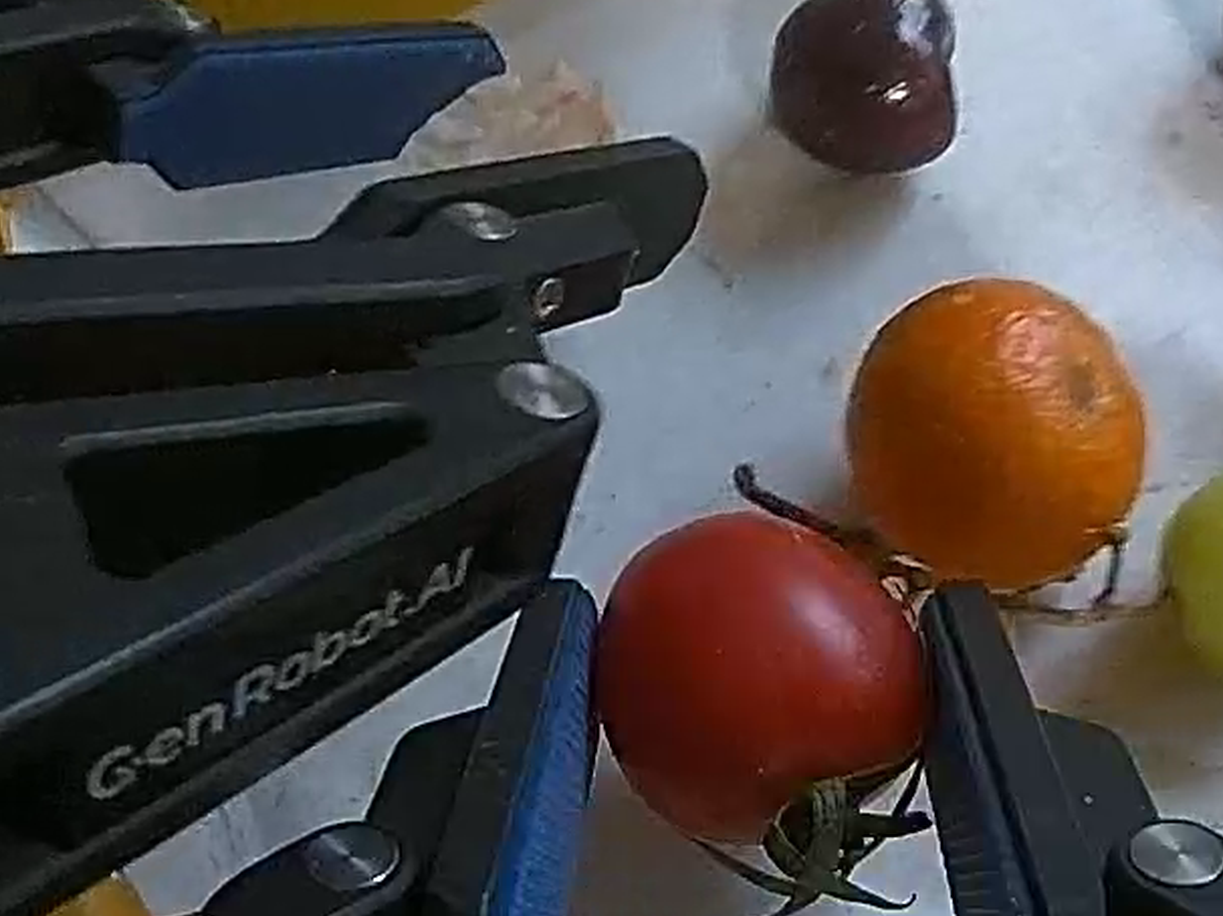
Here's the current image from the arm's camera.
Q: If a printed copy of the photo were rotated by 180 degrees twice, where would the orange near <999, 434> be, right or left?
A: right
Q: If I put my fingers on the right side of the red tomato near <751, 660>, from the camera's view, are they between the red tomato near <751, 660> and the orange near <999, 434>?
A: yes
